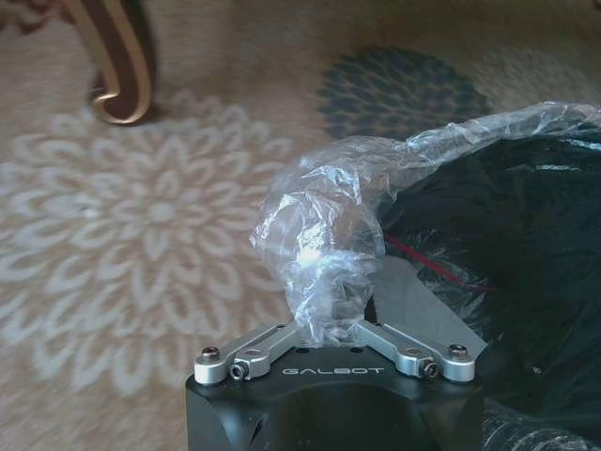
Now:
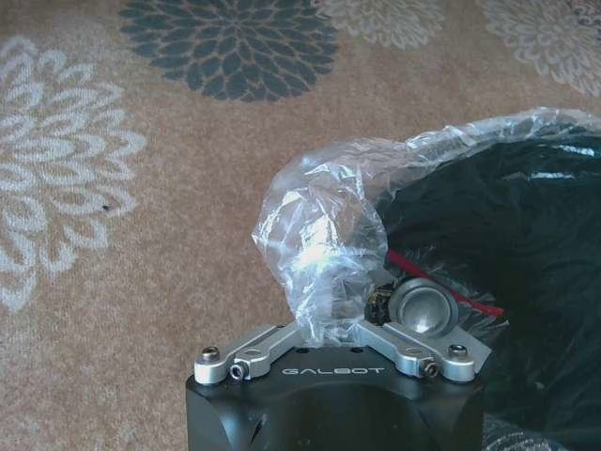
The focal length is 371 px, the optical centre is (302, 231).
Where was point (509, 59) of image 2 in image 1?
out of view
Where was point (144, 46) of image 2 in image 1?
[335, 127]
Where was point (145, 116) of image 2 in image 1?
hidden
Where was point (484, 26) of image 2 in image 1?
out of view
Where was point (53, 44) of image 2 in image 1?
[260, 116]
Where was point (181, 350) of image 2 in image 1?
out of view
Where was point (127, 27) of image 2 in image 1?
[322, 106]
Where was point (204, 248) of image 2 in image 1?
hidden
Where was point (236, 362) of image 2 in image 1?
moved
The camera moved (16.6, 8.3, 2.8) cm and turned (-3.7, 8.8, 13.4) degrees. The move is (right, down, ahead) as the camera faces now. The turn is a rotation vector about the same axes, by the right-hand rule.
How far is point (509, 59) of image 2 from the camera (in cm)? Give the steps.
Same point in image 1: out of view, so can't triangulate
Depth: about 80.8 cm
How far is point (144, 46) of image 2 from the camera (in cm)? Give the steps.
Same point in image 1: (335, 127)
Lens distortion: small
With the camera's turn undone = (335, 127) rotated by (3.7, -8.8, -13.4) degrees = (250, 102)
Disparity in x = 250 - 144 = 106 px
Pixels from centre = 250 - 302 = -52 px
Depth = (focal length * move right - pixels from centre * move ahead) / disparity = (371 * 16.6 - (-52) * 2.8) / 106 = (6158.6 - (-145.6)) / 106 = 6304.2 / 106 = 59.5 cm
